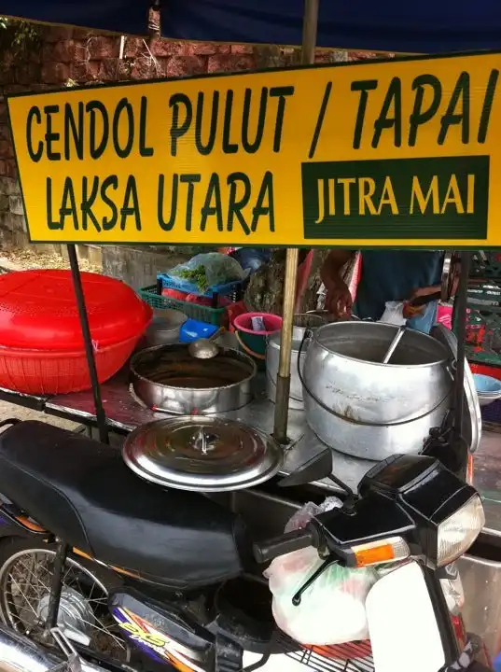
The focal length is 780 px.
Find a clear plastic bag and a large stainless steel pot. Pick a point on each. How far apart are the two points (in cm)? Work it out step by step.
Clear plastic bag: at (322, 596), depth ≈ 188.1 cm
Large stainless steel pot: at (374, 389), depth ≈ 202.4 cm
Difference across the image ≈ 50.9 cm
Depth difference = 202.4 − 188.1 = 14.3 cm
Total distance = √(difference across the image² + depth difference²) = √(50.9² + 14.3²) = 52.9 cm
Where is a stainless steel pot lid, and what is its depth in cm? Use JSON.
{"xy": [202, 455], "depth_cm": 209.7}
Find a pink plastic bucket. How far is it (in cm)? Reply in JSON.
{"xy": [256, 337], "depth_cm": 272.7}
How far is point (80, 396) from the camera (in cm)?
254.6
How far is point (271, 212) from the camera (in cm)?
188.5
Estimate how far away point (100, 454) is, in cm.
227.7
